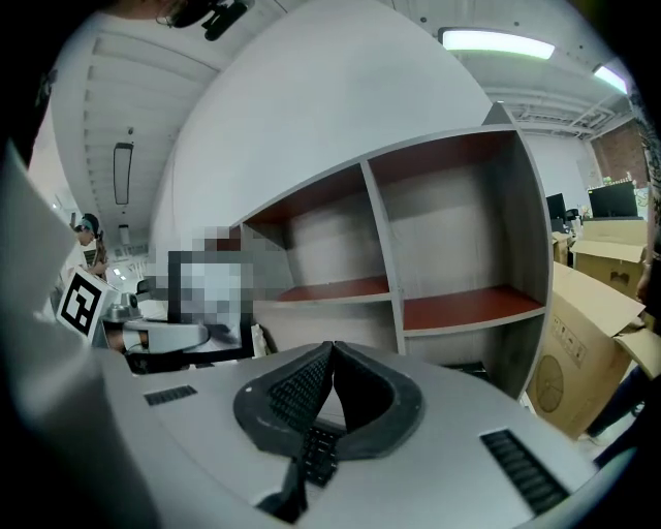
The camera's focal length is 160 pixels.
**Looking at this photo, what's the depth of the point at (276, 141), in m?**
0.422 metres.

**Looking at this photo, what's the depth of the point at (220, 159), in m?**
0.571 metres.

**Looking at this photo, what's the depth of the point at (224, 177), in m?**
0.566 metres.

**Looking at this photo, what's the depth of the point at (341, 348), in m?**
0.098 metres.

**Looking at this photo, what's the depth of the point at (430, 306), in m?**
0.273 metres.

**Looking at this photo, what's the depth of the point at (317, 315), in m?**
0.458 metres.

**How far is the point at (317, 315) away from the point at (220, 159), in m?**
0.831 metres.

